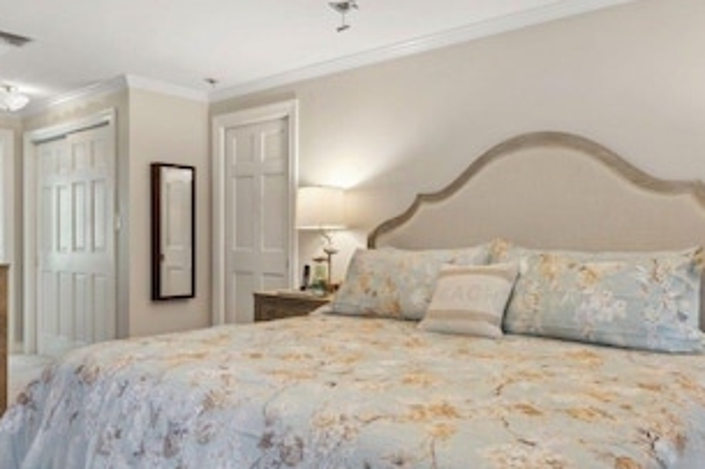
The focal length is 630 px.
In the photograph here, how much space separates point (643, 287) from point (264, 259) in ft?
9.89

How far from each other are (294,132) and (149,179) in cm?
124

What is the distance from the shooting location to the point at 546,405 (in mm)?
1580

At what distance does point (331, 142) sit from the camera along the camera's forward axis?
4.49m

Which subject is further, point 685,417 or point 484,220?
point 484,220

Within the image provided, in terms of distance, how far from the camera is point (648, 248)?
122 inches

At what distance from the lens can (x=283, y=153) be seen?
4833 mm

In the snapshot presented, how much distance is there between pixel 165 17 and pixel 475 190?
203 cm

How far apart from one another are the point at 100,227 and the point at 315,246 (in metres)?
1.95

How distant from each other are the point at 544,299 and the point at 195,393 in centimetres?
156

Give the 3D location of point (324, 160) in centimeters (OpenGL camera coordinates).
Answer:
(-21, 53, -453)

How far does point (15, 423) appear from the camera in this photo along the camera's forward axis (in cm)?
223

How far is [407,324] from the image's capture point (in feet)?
9.98

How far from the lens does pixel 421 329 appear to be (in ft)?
9.37

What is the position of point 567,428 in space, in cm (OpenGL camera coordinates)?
(46, -42, -139)

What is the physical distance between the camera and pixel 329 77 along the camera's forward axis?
4.51 m

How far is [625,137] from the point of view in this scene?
10.6 feet

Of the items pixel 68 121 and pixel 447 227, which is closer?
pixel 447 227

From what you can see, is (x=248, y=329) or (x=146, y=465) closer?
(x=146, y=465)

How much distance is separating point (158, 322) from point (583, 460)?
4.28 metres

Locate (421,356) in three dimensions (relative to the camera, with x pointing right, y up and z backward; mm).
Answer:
(233, -423, -2202)

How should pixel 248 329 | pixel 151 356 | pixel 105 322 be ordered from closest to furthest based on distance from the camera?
pixel 151 356, pixel 248 329, pixel 105 322

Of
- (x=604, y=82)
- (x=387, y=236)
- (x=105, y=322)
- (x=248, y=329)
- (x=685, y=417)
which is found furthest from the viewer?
(x=105, y=322)
